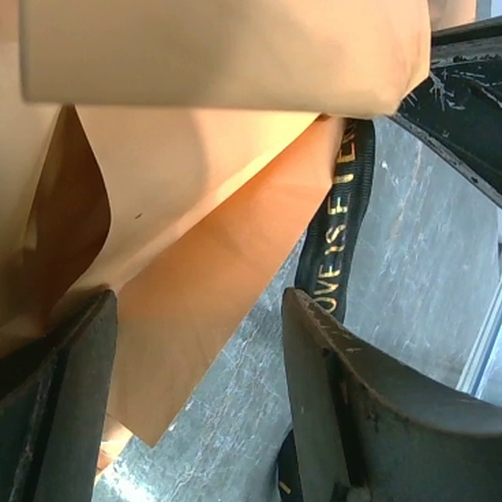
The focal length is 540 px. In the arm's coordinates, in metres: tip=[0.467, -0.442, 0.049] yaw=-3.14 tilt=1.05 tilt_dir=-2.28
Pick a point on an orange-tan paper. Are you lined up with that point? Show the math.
Orange-tan paper: at (209, 23)
Where the gripper would land, going straight down: (169, 289)
Gap right in the picture ~ -0.036 m (as if seen from straight overhead; perspective puts the point's pixel right of the landing spot)
Gap up in the picture ~ 0.062 m
Picture right, in the arm's axes = (cos(yaw), sin(yaw)) = (cos(-3.14), sin(-3.14)) = (-1.000, -0.002)
Picture up, in the arm's axes = (-sin(yaw), cos(yaw)) = (0.002, -1.000)
Move = gap right * picture right + gap up * picture up = -0.036 * (-1.000, -0.002) + 0.062 * (0.002, -1.000) = (0.036, -0.062) m
Target = tip + move = (0.467, -0.442) + (0.036, -0.062) = (0.503, -0.504) m
Length of the move = sqrt(0.036**2 + (-0.062)**2) = 0.072 m
Lined up (within 0.02 m)? 0.072 >= 0.02, so no
